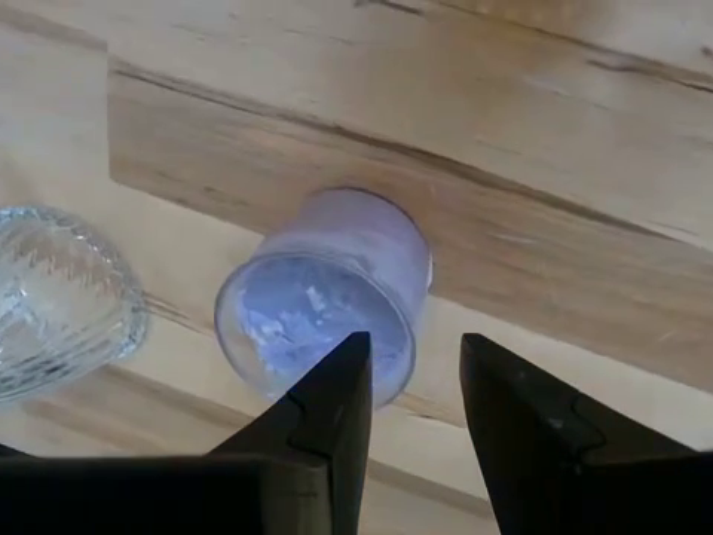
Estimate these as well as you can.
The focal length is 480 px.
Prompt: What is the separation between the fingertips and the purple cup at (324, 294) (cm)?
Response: My estimate: 3.3 centimeters.

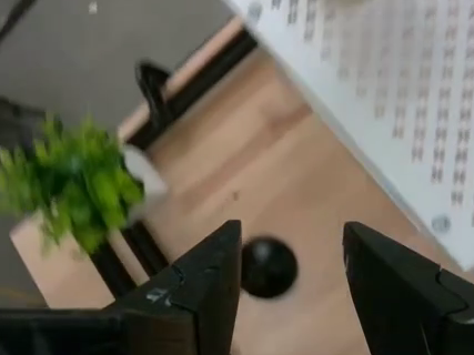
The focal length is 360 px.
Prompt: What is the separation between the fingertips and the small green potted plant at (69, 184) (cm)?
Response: My estimate: 25.0 centimeters.

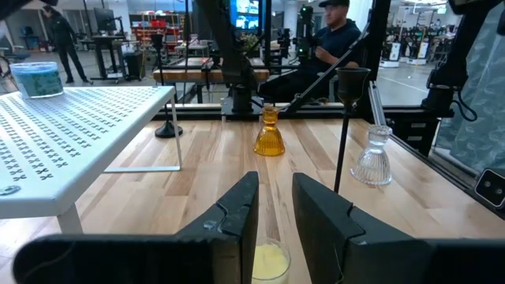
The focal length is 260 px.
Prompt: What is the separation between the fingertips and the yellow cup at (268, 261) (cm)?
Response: My estimate: 16.3 centimeters.

